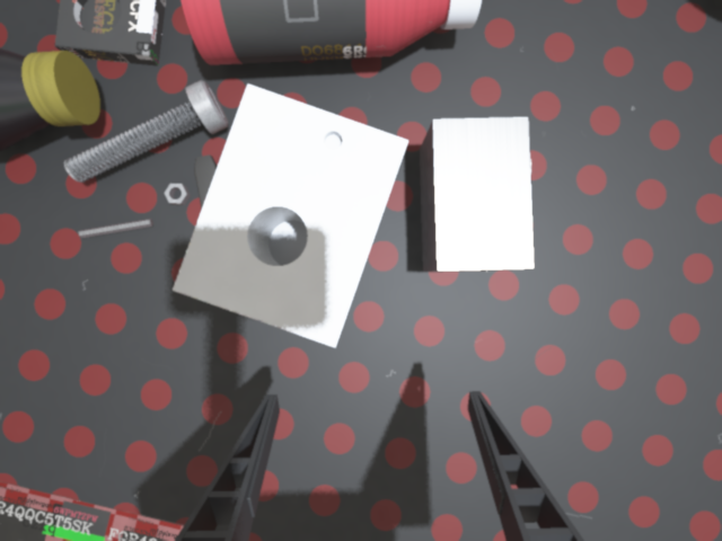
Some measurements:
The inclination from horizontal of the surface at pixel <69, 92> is 90°.
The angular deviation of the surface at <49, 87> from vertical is 68°.
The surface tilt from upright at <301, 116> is 90°.
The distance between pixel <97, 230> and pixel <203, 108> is 8.1 cm.
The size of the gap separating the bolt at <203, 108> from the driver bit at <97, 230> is 2.2 cm.
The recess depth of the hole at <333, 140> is 0.4 cm.
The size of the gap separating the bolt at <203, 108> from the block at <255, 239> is 2.6 cm.
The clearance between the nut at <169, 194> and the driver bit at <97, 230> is 1.3 cm.
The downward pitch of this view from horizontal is 89°.
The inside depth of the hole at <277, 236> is 3.4 cm.
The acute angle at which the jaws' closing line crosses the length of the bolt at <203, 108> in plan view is 25°.
